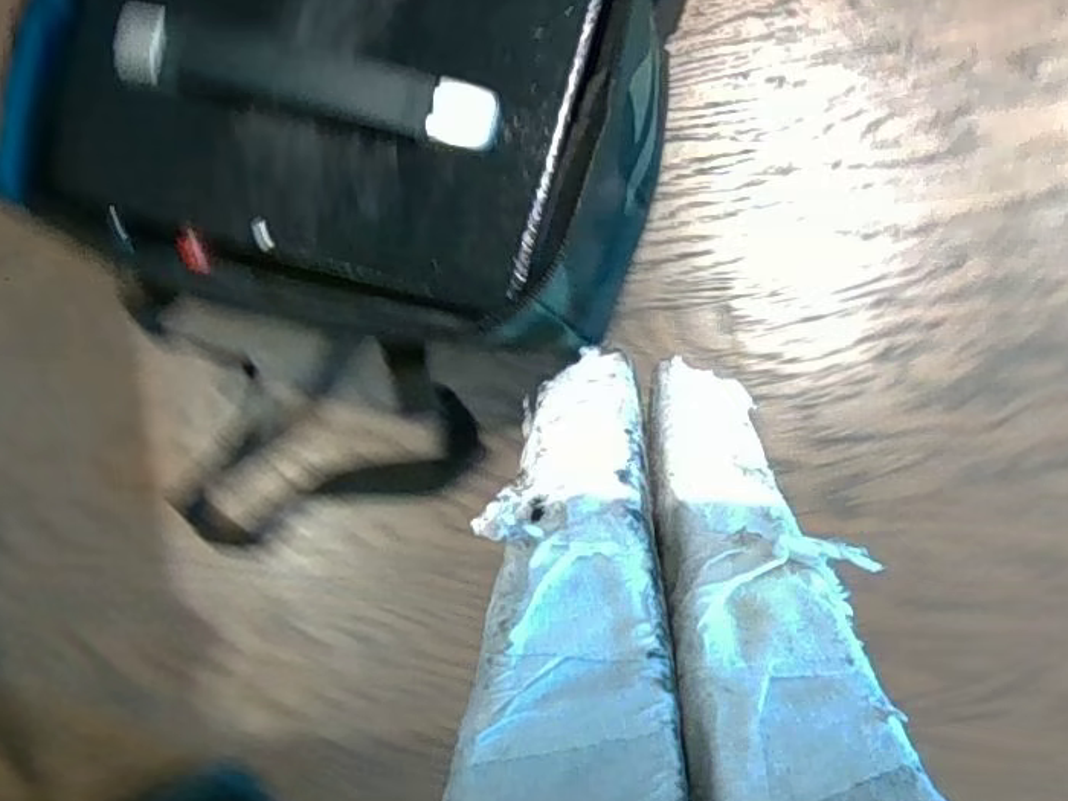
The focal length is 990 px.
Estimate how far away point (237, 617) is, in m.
0.630
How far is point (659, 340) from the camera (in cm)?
57.7
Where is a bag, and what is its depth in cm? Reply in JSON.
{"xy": [627, 154], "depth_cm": 47.4}
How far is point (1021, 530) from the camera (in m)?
0.546
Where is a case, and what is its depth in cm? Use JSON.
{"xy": [371, 203], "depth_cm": 45.9}
